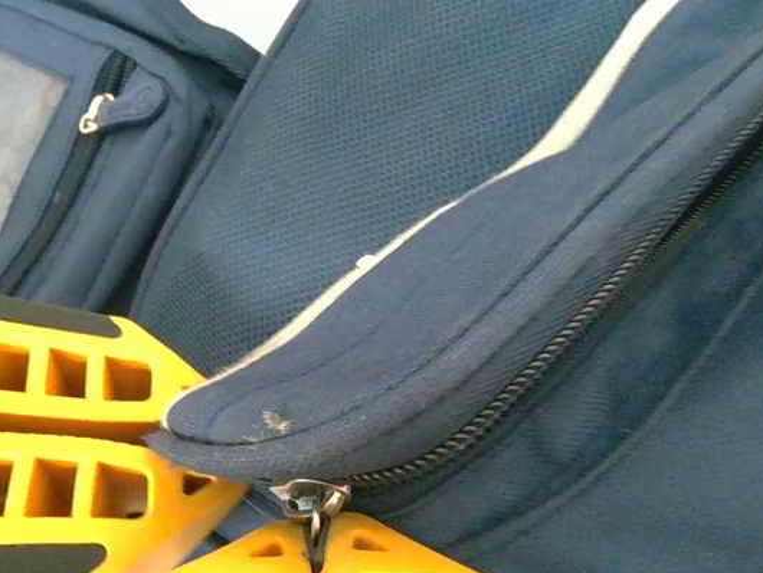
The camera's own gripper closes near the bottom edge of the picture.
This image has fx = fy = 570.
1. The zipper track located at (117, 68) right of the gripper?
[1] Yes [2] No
2
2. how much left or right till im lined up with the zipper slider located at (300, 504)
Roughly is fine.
Left 3 mm
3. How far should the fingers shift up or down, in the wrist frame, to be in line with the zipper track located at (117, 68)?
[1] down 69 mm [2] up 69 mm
2
